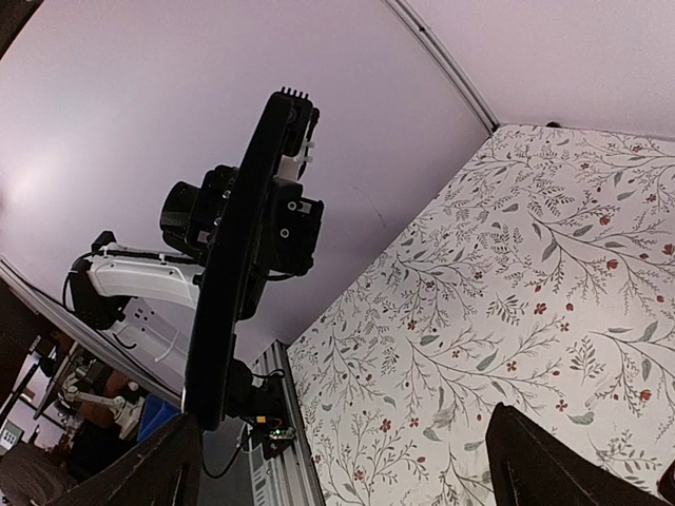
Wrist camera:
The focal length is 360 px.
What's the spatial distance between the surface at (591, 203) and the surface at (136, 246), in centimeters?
81.5 centimeters
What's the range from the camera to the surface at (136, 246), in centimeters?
66.9 centimeters
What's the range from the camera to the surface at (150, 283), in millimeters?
395 millimeters
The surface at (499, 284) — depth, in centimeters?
46.0 centimeters
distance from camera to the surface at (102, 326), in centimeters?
43.8 centimeters
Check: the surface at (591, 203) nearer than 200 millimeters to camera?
no
